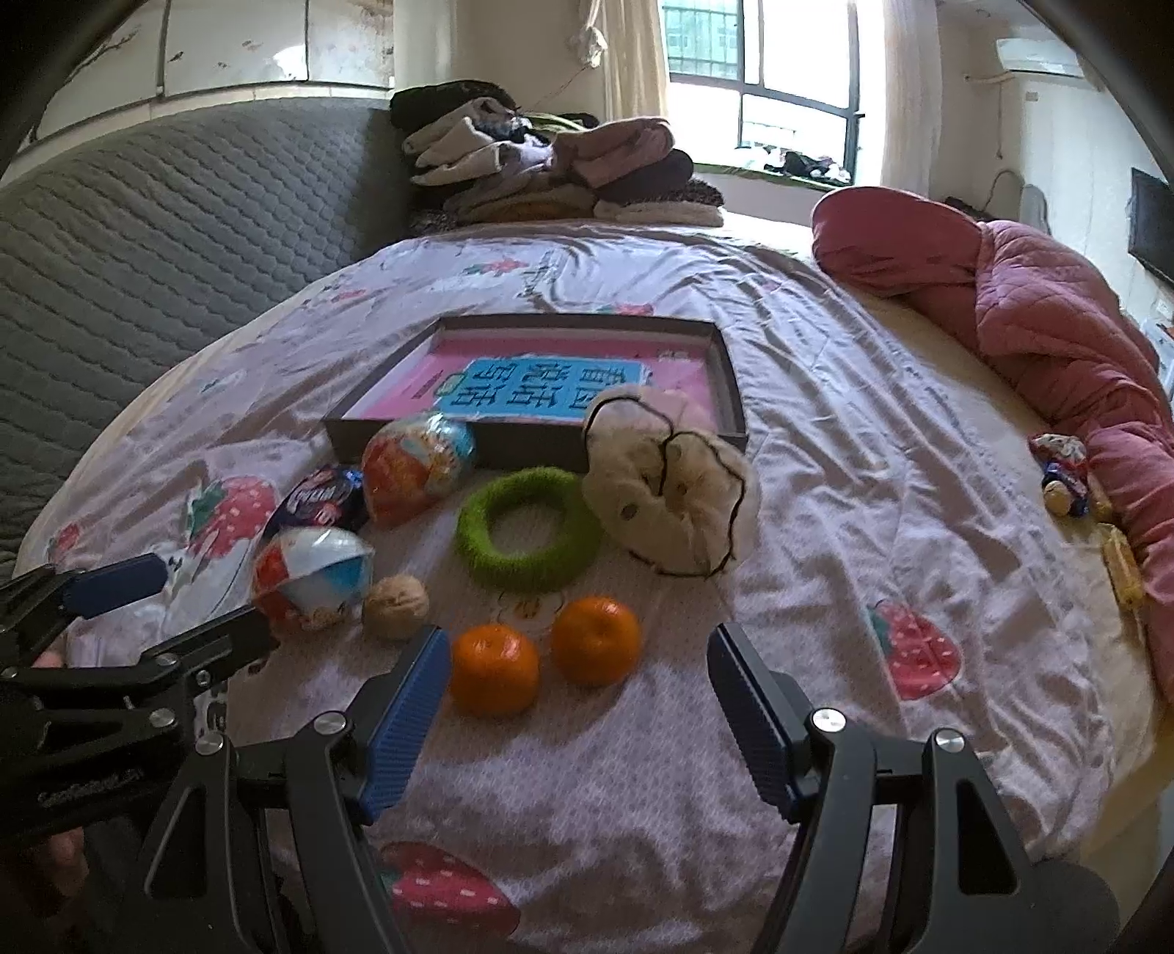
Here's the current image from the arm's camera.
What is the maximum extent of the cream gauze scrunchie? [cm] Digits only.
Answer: 10.9
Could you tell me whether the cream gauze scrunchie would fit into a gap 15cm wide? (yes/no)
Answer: Yes.
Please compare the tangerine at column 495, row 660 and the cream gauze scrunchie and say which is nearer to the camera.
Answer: tangerine
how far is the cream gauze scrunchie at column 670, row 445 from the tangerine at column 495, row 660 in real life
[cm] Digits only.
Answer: 13.7
